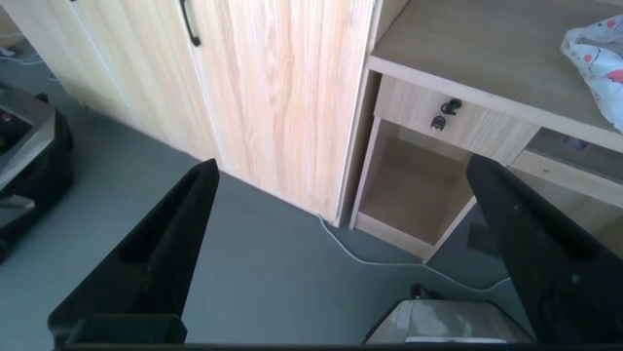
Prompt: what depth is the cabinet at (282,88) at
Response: 74.3 centimetres.

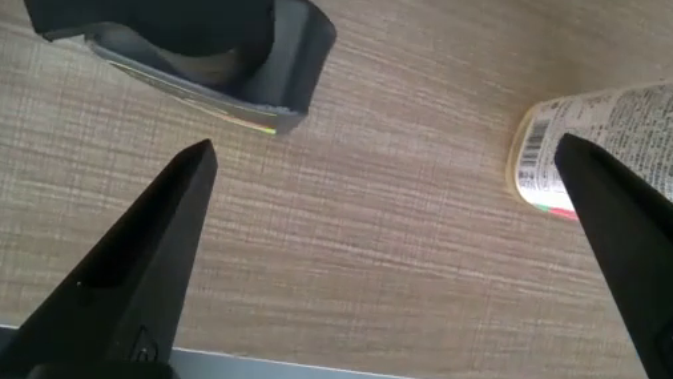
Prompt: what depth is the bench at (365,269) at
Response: 23.3 centimetres.

